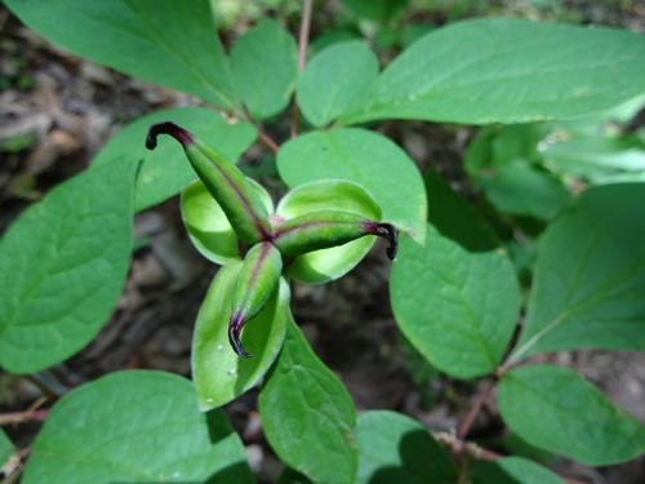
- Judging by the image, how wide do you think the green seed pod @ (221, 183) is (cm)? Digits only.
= 0.8
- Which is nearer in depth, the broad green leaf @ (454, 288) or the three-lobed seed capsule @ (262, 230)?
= three-lobed seed capsule
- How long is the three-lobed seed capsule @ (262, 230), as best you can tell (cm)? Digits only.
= 6.1
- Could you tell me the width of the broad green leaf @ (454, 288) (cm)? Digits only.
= 4.1
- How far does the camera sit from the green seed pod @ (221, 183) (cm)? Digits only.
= 14.8
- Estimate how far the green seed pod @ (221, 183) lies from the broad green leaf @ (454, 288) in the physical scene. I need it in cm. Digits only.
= 10.0
